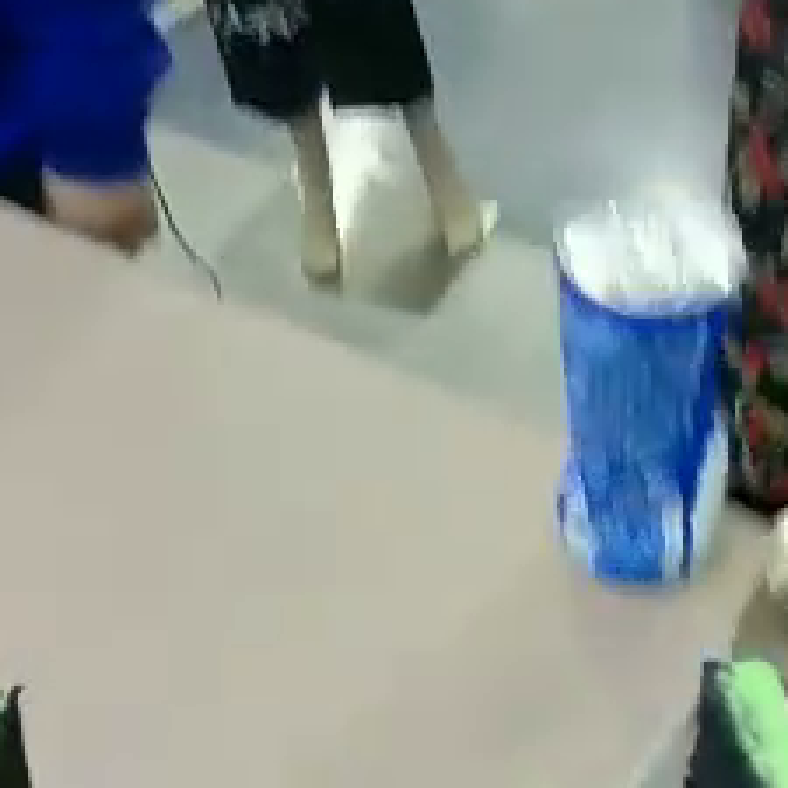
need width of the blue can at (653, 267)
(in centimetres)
4.4 cm.
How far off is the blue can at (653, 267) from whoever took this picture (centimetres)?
32.7 cm.
